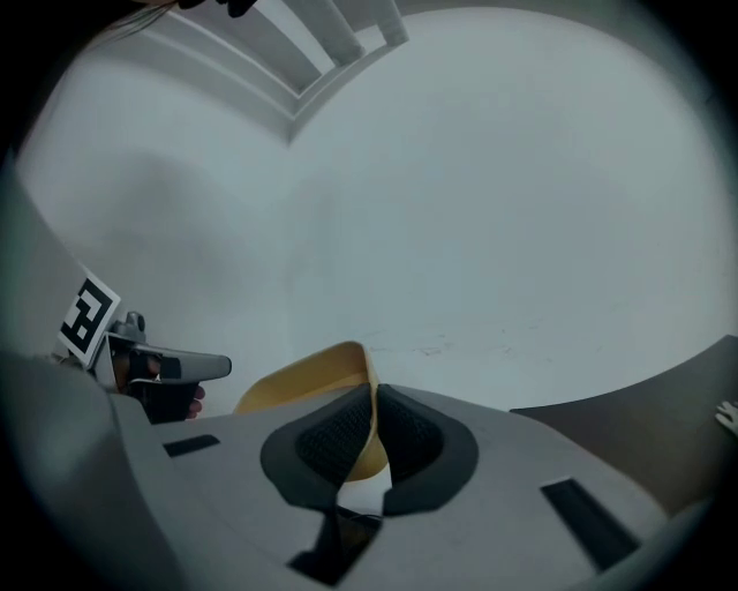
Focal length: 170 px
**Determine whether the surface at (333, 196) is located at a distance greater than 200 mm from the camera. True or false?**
true

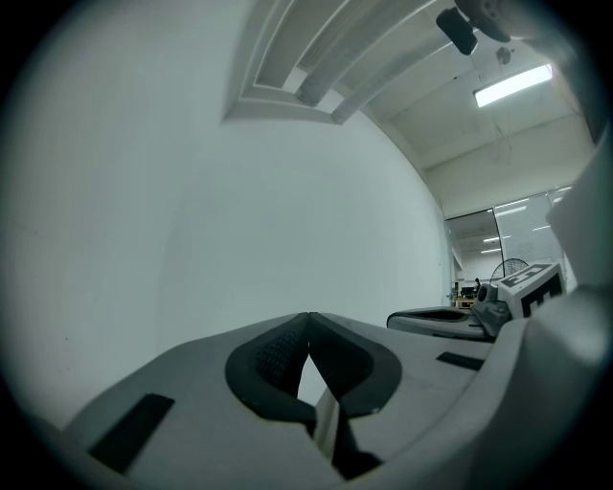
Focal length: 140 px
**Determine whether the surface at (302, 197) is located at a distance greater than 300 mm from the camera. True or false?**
true

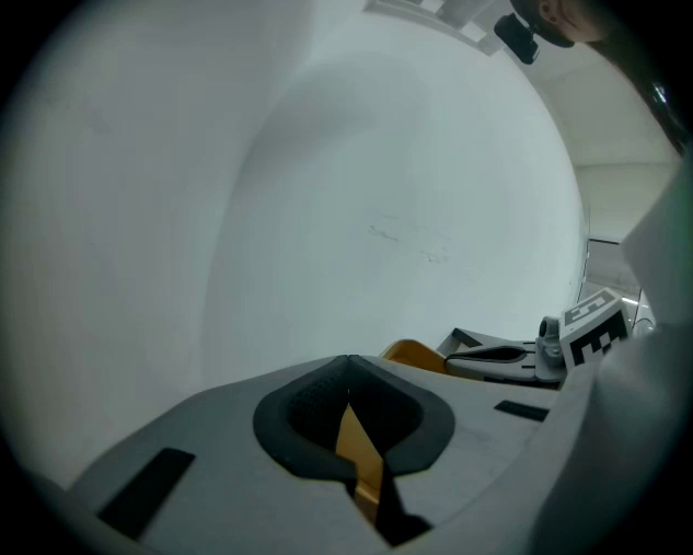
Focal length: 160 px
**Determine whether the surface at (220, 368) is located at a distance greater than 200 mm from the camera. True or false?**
true

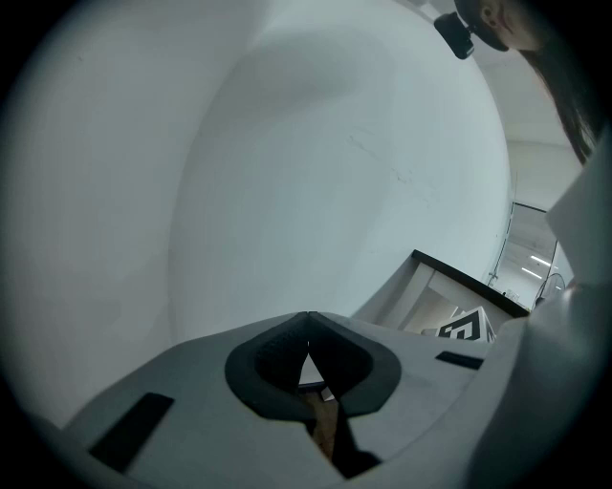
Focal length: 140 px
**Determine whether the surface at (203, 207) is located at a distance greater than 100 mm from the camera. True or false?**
true

